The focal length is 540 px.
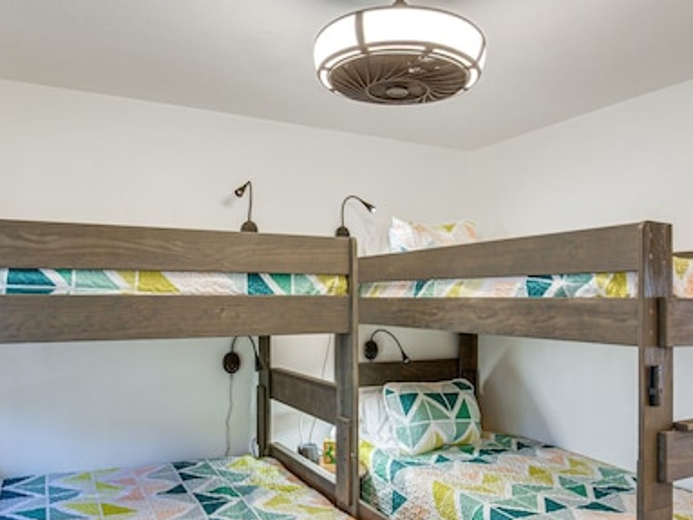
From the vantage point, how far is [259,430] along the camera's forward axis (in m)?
2.81

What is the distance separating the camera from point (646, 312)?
69.5 inches

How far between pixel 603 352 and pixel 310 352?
1578mm

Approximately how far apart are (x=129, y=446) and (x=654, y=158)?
9.85 feet

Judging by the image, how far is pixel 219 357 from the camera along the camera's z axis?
9.41ft

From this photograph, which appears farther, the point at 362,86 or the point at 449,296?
the point at 449,296

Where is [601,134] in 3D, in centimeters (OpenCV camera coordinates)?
(134, -66, 318)

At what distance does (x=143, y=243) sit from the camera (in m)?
1.60

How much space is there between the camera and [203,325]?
167cm

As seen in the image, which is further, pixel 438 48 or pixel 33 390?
pixel 33 390

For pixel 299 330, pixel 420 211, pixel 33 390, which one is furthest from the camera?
pixel 420 211

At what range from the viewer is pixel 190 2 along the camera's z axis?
190 cm

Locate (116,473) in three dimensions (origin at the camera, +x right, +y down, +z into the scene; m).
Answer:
(-1.10, 1.02, 2.38)

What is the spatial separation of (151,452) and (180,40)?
1970mm

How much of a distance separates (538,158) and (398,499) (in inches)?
85.4

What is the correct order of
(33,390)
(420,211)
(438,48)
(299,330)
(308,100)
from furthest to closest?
(420,211)
(308,100)
(33,390)
(299,330)
(438,48)

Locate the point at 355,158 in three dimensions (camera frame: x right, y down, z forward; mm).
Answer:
(33, -628, 3481)

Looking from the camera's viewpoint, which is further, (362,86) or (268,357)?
(268,357)

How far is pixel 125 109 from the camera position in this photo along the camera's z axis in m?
2.75

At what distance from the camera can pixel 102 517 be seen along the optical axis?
1.85m

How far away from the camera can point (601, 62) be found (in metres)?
2.57

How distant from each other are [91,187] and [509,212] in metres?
2.56

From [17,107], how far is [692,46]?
9.76 feet
